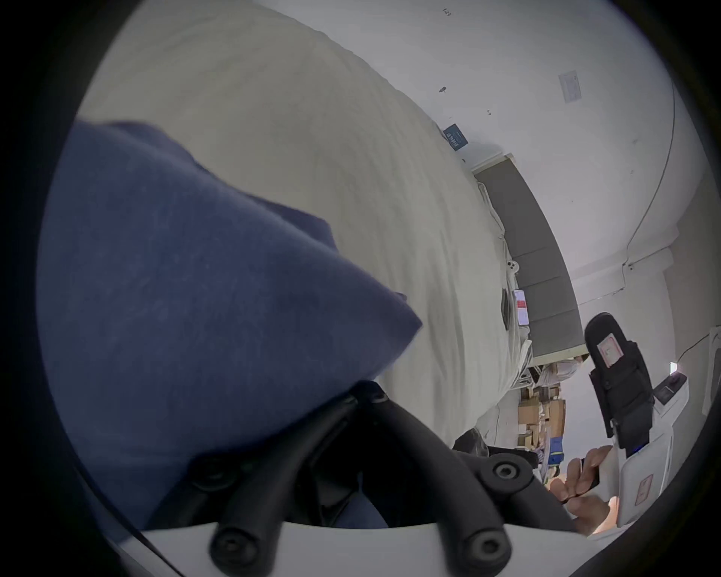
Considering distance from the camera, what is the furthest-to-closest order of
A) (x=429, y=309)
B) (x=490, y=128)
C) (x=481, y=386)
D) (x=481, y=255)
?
(x=490, y=128) > (x=481, y=255) > (x=481, y=386) > (x=429, y=309)

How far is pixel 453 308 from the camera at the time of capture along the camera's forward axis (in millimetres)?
255

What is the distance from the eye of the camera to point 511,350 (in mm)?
519

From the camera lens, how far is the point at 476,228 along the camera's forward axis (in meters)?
0.512

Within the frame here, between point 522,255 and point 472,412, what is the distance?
35.65 inches

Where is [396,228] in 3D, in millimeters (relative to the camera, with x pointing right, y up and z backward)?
(35, 60, -204)

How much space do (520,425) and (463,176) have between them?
4733 millimetres

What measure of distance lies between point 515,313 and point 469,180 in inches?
23.11

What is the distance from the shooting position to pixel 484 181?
1034mm

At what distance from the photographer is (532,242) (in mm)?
802

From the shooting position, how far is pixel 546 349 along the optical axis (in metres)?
0.668

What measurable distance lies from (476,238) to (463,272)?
0.211m

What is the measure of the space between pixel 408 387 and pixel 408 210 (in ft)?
0.616

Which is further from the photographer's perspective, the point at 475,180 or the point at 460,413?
the point at 475,180

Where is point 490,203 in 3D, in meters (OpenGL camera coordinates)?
(0.723, 0.481, -0.986)

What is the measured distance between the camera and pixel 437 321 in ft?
0.717

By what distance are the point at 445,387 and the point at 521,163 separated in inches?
64.88

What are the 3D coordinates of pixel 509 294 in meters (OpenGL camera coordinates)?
(0.569, -0.021, -0.693)

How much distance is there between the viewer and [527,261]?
807 mm

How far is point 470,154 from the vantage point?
41.35 inches

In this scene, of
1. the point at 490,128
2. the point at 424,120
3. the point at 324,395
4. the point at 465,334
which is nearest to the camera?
the point at 324,395

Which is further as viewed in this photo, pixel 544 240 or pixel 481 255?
pixel 544 240

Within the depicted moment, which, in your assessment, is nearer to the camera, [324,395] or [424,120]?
[324,395]
